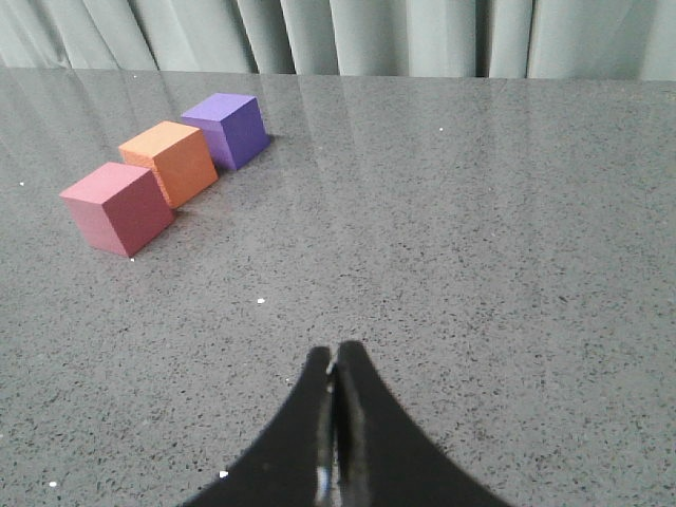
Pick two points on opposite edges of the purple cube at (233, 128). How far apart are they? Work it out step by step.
Real span: about 8.1 cm
Endpoints: (209, 97), (254, 156)
Span in pixels = sqrt((254 - 209)^2 + (156 - 97)^2) = 74 px
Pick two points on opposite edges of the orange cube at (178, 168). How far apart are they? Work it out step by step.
Real span: about 8.1 cm
Endpoints: (151, 128), (195, 194)
Span in pixels = sqrt((195 - 151)^2 + (194 - 128)^2) = 79 px
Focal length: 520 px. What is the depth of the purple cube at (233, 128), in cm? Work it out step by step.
Distance = focal length * real span / span in pixels = 520 * 8.1 / 74 = 56.9 cm
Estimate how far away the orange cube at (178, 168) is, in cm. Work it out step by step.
Distance = focal length * real span / span in pixels = 520 * 8.1 / 79 = 53.3 cm
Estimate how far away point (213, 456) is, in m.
0.30
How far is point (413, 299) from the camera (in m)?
0.37
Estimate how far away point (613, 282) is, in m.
0.35
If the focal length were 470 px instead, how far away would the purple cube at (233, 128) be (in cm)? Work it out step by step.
Distance = focal length * real span / span in pixels = 470 * 8.1 / 74 = 51.4 cm
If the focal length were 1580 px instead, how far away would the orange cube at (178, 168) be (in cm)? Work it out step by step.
Distance = focal length * real span / span in pixels = 1580 * 8.1 / 79 = 162.0 cm
